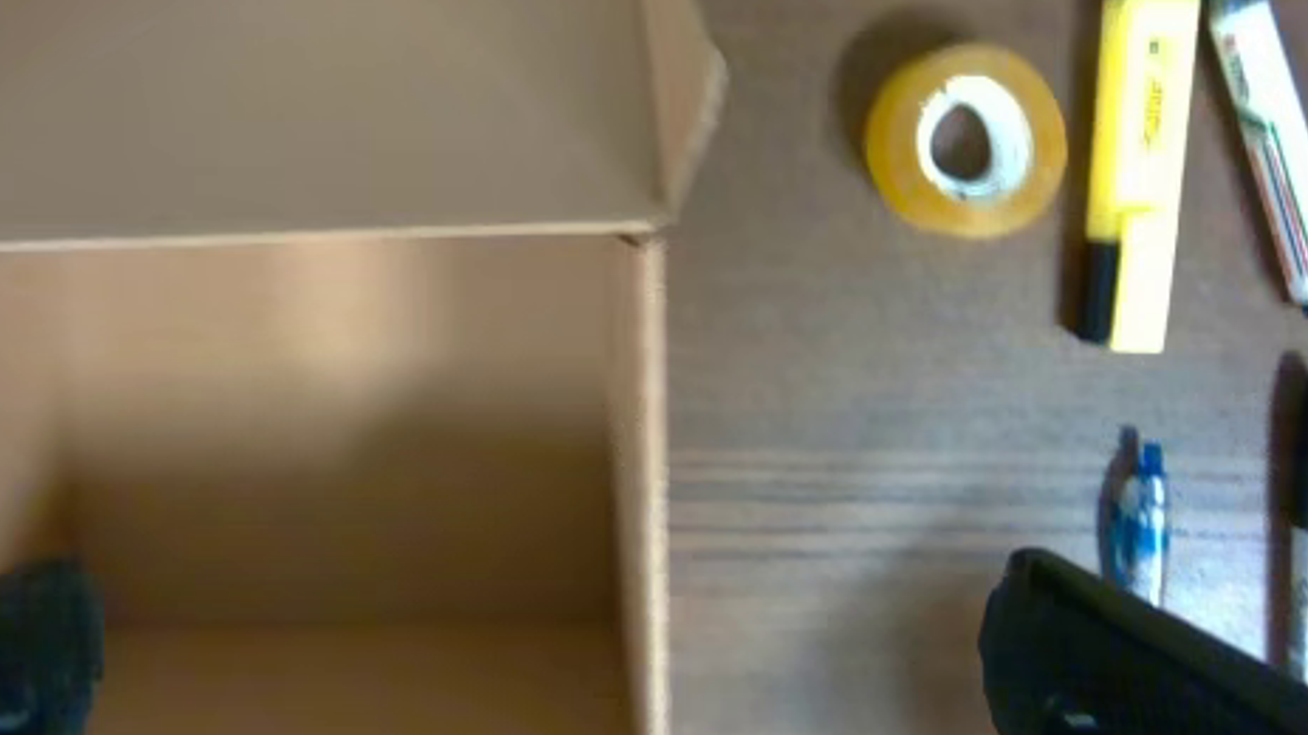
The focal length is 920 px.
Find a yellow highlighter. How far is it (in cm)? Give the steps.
Position in the image: (1142, 66)
Endpoints: (1094, 155), (1181, 161)
Size in pixels = sqrt((1181 - 1094)**2 + (161 - 155)**2) = 87 px
Physical size ~ 2.5 cm
Depth = focal length * physical size / size in pixels = 920 * 2.5 / 87 = 26.4 cm
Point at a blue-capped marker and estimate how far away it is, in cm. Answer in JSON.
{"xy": [1137, 518], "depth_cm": 29.7}
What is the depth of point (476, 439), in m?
0.300
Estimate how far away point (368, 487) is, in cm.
30.1
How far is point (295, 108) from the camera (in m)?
0.216
